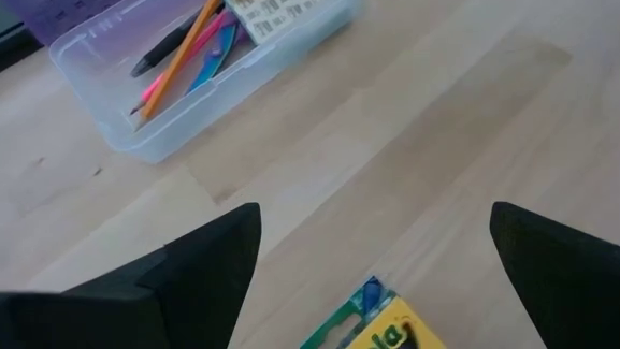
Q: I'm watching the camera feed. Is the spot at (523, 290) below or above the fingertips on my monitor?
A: below
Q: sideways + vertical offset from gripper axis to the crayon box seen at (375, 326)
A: 0.3 centimetres right; 6.9 centimetres down
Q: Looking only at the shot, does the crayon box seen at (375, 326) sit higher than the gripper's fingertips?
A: no
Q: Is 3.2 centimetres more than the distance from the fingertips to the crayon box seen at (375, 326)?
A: no
